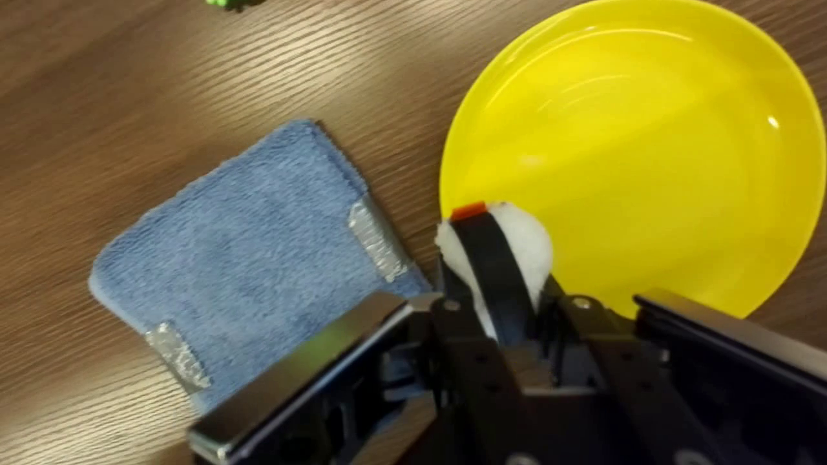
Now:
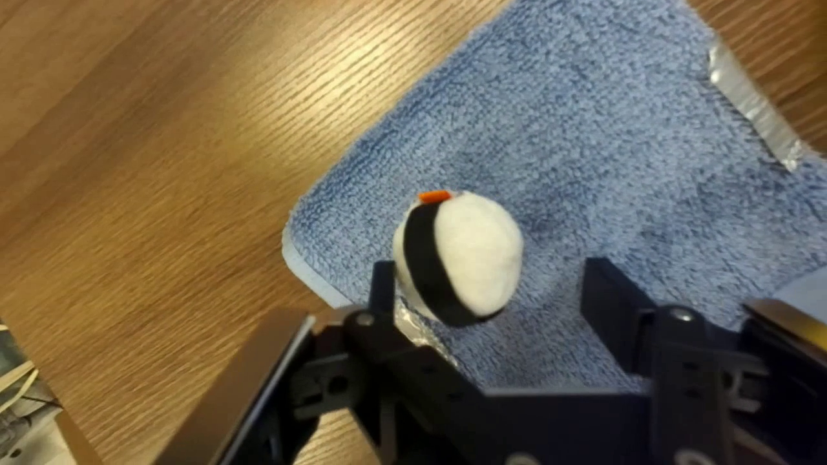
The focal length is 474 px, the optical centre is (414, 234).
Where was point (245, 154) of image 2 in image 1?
[75, 204]
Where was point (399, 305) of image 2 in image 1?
[163, 327]
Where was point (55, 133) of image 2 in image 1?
out of view
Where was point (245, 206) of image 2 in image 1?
[72, 239]
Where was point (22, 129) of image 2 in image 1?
out of view
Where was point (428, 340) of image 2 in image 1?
[181, 351]
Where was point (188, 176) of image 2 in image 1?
[32, 211]
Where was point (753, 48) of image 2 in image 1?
[393, 203]
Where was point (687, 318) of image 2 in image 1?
on the gripper
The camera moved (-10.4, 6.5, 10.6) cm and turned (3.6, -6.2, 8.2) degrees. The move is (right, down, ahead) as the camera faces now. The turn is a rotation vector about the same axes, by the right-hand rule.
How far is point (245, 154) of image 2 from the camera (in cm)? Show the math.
Match in image 1: (75, 204)
Lens distortion: small
Without the rotation = (75, 204) rotated by (-3.6, 6.2, -8.2) degrees = (148, 277)
Disparity in y = 277 - 154 = 123 px
Pixels from centre = 277 - 234 = 43 px
Depth = (focal length * move down - pixels from centre * move ahead) / disparity = (474 * 6.5 - 43 * 10.6) / 123 = (3081 - 455.8) / 123 = 2625.2 / 123 = 21.3 cm
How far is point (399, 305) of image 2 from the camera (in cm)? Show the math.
Match in image 1: (163, 327)
Lens distortion: small
Without the rotation = (163, 327) rotated by (-3.6, 6.2, -8.2) degrees = (239, 383)
Disparity in x = 239 - 399 = -160 px
Pixels from centre = 239 - 414 = -175 px
Depth = (focal length * move right - pixels from centre * move ahead) / disparity = (474 * (-10.4) - (-175) * 10.6) / (-160) = (-4929.6 - (-1855)) / (-160) = -3074.6 / (-160) = 19.2 cm
